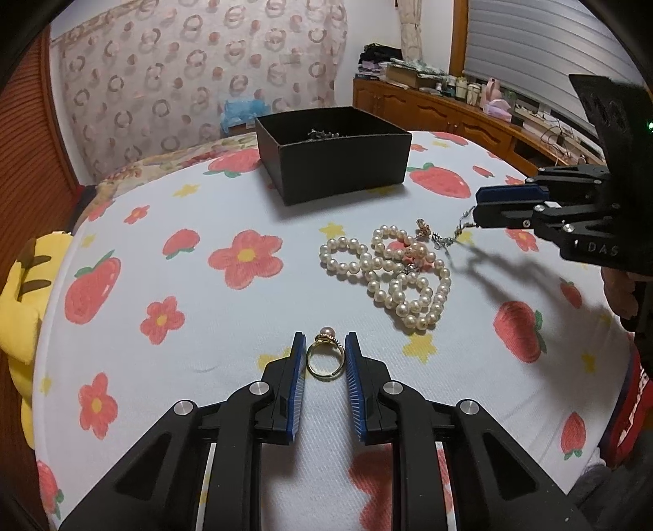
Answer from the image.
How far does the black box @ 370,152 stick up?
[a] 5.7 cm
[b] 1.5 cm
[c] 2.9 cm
a
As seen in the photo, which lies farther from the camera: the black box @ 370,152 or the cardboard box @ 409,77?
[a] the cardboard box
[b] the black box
a
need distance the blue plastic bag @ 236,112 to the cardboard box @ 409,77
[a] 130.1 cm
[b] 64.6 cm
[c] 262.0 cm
a
